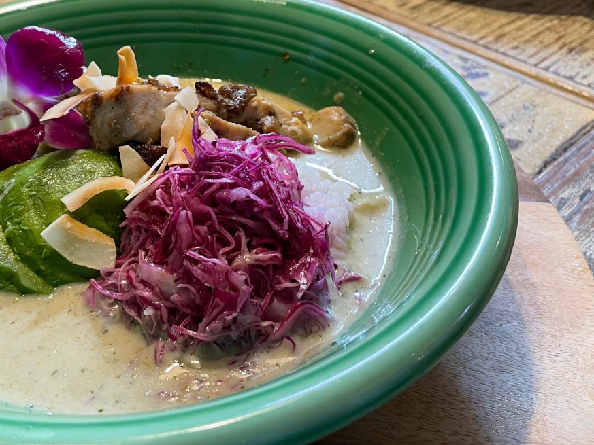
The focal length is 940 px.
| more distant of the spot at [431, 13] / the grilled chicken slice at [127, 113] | The spot at [431, 13]. |
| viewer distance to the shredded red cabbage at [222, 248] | 37.1 centimeters. |
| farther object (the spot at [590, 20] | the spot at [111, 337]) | The spot at [590, 20]. |
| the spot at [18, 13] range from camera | 44.6 centimeters. |
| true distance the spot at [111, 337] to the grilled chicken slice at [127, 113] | 9.6 centimeters. |
